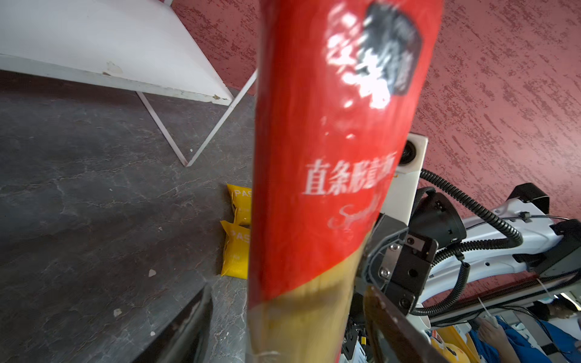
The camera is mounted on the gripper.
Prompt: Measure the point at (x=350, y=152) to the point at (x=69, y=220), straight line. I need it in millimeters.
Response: 321mm

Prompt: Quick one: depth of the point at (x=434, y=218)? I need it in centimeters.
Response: 23.2cm

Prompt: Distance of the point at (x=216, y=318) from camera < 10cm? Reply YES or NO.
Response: NO

